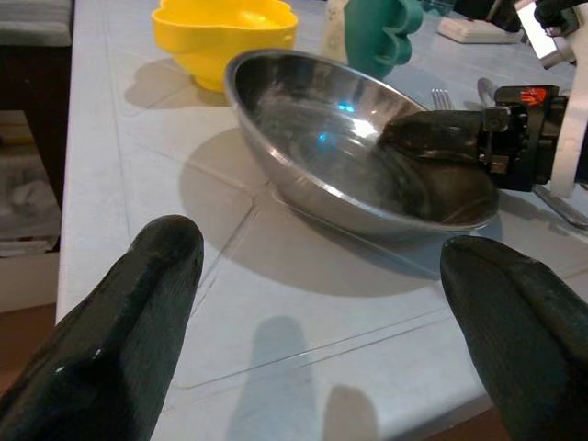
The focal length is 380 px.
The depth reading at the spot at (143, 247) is 7.7 cm.
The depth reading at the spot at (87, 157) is 20.8 cm.
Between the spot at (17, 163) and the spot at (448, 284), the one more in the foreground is the spot at (448, 284).
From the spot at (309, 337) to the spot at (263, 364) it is 2.1 cm.
